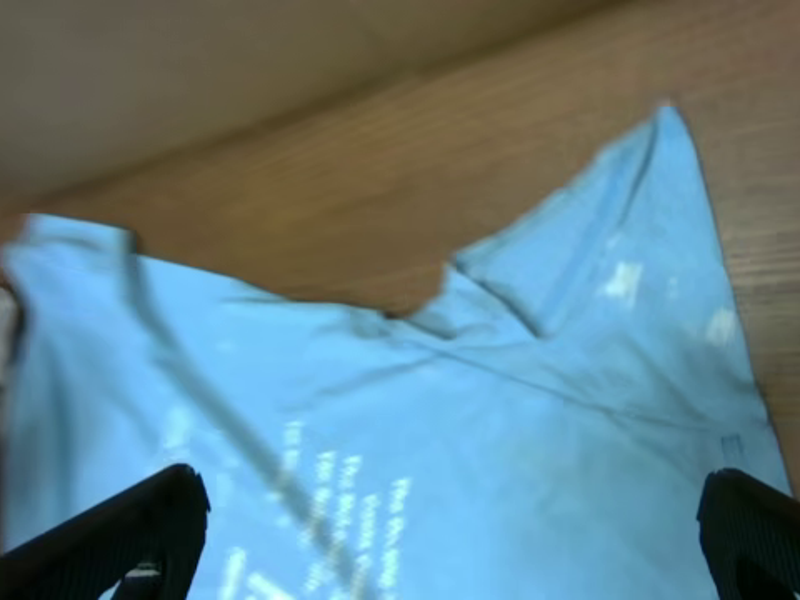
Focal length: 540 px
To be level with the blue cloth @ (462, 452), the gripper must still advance 19 centimetres.
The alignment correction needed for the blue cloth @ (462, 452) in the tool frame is 1 centimetre to the right and 15 centimetres down.
